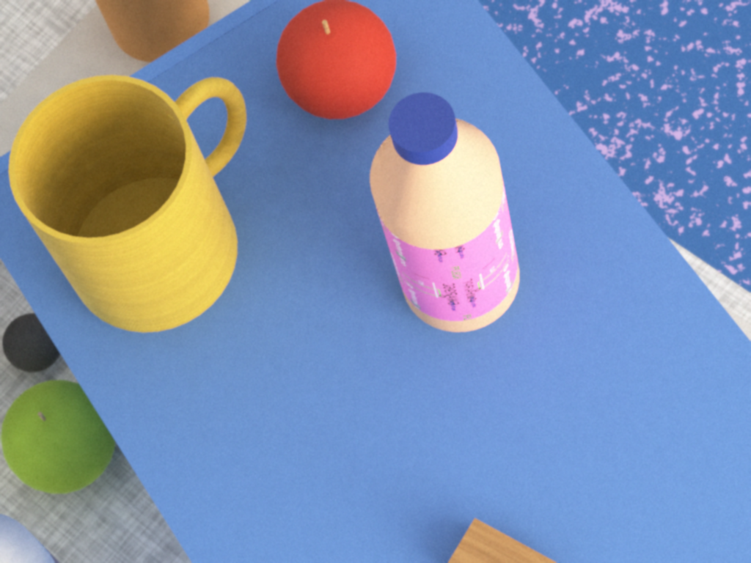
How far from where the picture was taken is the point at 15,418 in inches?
54.21

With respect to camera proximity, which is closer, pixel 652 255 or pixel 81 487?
pixel 652 255

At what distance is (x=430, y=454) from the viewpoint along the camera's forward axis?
42.71 inches

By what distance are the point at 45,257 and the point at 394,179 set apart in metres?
0.254

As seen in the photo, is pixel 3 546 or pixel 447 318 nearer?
pixel 447 318

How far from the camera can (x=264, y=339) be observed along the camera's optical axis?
1.122m

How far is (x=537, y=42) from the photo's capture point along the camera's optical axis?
8.087ft

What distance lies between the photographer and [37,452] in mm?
1366

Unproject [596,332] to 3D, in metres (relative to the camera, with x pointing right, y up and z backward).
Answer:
(0.112, -0.026, -1.098)

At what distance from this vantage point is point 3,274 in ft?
4.889

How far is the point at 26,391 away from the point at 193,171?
0.393 m

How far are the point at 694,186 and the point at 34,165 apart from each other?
4.563ft

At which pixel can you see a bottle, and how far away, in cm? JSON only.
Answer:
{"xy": [445, 215], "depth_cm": 99.1}

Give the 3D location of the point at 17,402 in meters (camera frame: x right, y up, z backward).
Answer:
(-0.229, -0.078, -1.385)

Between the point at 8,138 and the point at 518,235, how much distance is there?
531mm

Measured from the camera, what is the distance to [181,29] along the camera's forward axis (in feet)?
4.962

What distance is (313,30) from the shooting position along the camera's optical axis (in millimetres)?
1123

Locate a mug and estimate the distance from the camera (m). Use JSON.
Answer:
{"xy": [117, 182], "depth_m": 1.158}
